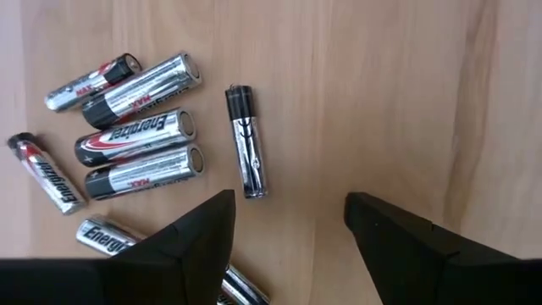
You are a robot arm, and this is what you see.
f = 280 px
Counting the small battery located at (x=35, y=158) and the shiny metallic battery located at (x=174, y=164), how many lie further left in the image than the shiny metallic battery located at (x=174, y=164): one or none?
one

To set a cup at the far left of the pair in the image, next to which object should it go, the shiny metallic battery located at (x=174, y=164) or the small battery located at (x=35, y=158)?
the small battery

